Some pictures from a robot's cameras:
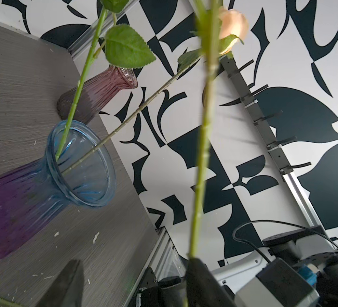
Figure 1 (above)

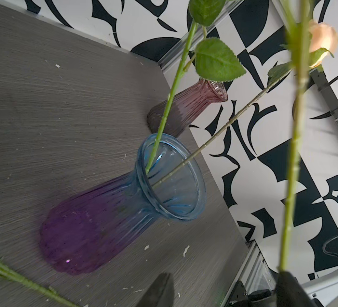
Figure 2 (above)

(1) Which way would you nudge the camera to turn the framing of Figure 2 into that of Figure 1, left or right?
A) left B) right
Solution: B) right
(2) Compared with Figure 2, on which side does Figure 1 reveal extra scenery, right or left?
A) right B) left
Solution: A) right
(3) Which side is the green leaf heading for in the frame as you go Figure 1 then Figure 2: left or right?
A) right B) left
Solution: A) right
